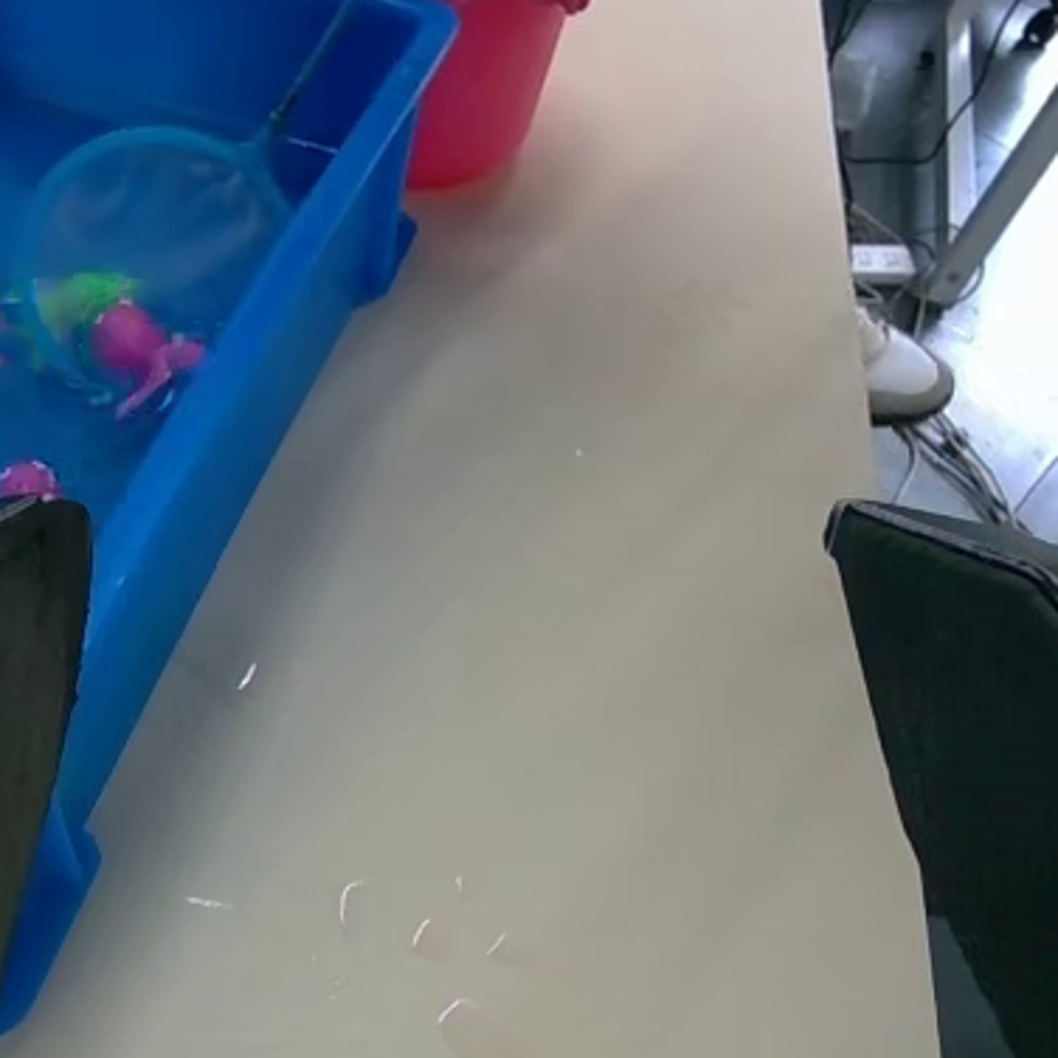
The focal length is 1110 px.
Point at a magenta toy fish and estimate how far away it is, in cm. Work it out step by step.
Location: (130, 347)
Opposite edges: (107, 310), (163, 387)
Apparent size = sqrt((163 - 107)**2 + (387 - 310)**2) = 95 px
Physical size ~ 2.7 cm
Distance = focal length * physical size / apparent size = 1110 * 2.7 / 95 = 31.5 cm
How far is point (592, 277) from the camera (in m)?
0.389
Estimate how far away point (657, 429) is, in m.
0.349
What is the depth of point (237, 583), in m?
0.293
